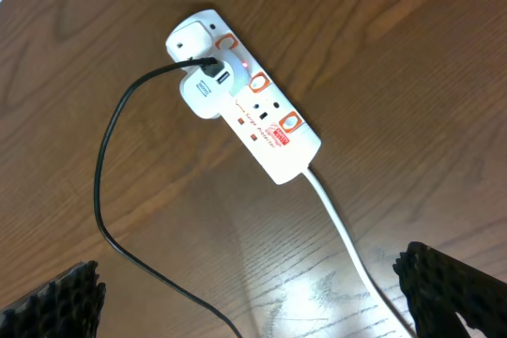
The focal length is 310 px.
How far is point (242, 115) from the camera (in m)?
0.329
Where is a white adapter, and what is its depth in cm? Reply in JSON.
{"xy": [228, 89], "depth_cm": 29.7}
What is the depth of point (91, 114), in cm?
39.2
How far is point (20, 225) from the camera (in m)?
0.437
